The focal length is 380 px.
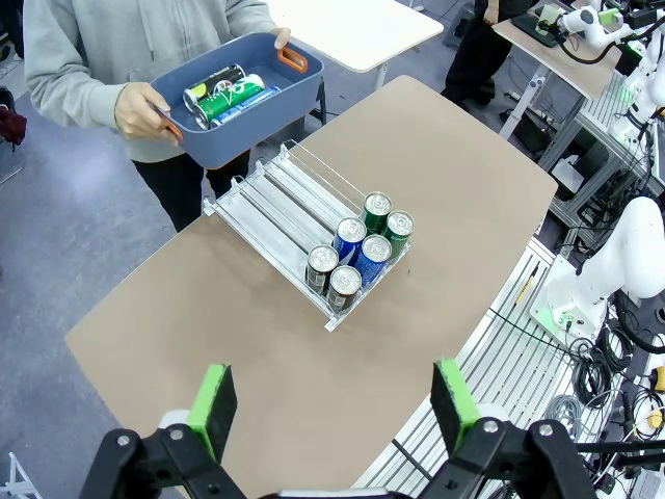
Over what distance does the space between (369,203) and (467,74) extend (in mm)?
1892

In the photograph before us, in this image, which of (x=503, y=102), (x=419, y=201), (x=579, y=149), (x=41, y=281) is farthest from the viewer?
(x=503, y=102)

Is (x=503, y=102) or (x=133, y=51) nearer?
(x=133, y=51)

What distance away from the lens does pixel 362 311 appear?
72.5cm

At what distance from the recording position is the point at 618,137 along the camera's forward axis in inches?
52.35

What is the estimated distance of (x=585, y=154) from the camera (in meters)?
1.870

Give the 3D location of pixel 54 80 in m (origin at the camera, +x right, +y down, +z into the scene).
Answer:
(-0.504, -0.311, 0.486)

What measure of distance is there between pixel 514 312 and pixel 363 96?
186.8cm

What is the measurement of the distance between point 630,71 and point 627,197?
970 mm

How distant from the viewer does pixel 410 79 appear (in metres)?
1.081

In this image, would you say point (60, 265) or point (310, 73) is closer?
point (310, 73)

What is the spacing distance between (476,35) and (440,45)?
1166mm

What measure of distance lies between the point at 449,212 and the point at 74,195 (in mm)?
1948

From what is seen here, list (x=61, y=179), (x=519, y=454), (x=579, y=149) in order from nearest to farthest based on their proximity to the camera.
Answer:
(x=519, y=454) → (x=61, y=179) → (x=579, y=149)

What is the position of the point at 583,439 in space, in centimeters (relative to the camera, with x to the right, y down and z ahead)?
(66.6, 49.8, 75.1)

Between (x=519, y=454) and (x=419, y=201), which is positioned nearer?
(x=519, y=454)

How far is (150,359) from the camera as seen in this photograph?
0.630 m

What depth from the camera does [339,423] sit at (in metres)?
0.623

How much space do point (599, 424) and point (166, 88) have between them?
1307mm

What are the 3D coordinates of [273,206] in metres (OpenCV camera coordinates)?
(-0.131, -0.101, 0.802)

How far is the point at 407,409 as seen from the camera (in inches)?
25.50

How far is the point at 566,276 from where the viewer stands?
2.864 ft

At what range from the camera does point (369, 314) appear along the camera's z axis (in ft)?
2.373
